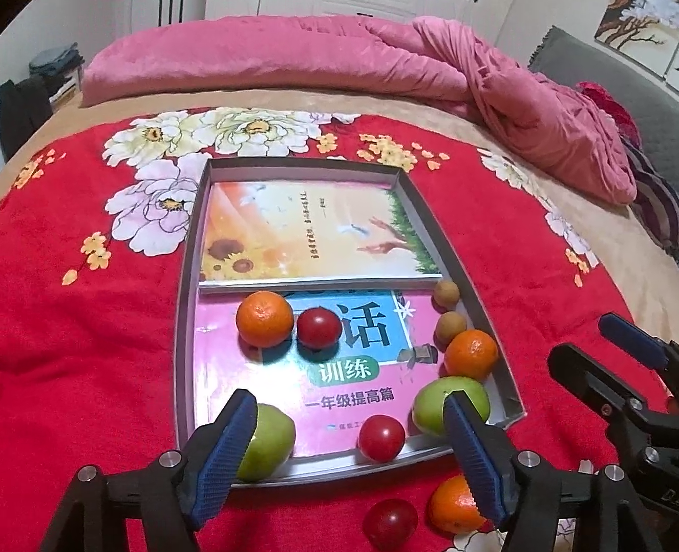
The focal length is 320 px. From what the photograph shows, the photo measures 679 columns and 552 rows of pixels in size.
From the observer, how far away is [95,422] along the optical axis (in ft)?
0.49

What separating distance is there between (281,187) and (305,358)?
18.9 cm

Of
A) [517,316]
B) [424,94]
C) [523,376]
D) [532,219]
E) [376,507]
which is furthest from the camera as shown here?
[424,94]

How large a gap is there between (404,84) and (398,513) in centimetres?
76.5

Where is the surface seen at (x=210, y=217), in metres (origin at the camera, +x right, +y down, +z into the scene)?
(-0.119, -0.056, 0.272)

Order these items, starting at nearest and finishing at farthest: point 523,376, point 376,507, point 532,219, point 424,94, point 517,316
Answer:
point 376,507
point 523,376
point 517,316
point 532,219
point 424,94

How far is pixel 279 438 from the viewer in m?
0.14

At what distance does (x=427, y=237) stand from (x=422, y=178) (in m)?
0.12

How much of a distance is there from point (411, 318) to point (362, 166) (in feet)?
0.63

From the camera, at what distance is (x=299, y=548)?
0.431ft

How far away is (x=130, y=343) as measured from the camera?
0.19 metres

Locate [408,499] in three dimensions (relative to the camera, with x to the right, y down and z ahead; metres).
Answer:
(0.044, 0.142, 0.162)

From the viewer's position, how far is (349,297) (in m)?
0.25

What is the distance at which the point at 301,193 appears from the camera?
1.052 feet

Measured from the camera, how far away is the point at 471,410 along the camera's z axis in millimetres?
93

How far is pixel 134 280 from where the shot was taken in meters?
0.22

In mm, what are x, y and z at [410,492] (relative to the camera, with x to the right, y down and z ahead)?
(45, 139, 165)

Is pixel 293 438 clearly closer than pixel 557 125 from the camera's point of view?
Yes

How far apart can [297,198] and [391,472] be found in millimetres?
260

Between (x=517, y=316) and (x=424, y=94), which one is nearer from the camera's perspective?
(x=517, y=316)

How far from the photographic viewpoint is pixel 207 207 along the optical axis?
0.28m

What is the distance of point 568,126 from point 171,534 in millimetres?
789

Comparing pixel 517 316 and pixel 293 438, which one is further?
pixel 517 316
